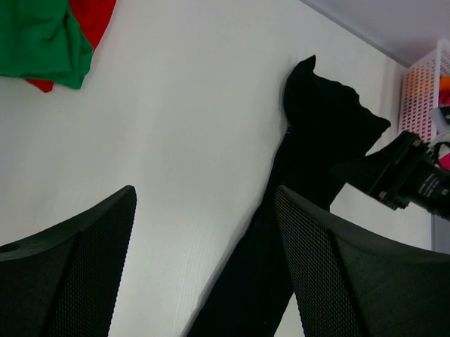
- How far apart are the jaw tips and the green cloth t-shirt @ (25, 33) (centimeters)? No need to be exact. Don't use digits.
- Thirty-three centimetres.
